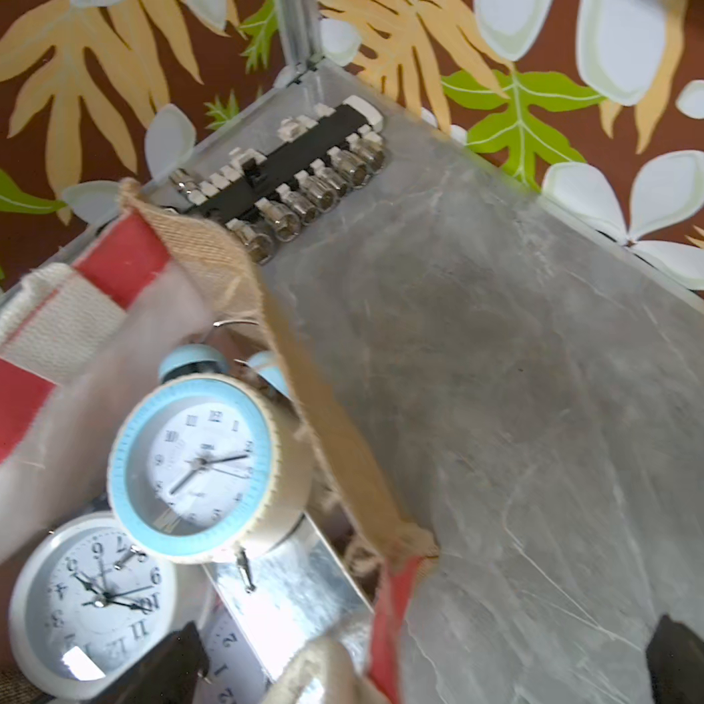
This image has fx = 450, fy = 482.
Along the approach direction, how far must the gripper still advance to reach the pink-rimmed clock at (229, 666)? 0.101 m
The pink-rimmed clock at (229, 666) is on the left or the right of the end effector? Left
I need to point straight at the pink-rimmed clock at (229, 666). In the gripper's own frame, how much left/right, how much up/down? 0.106 m left, 0.151 m down
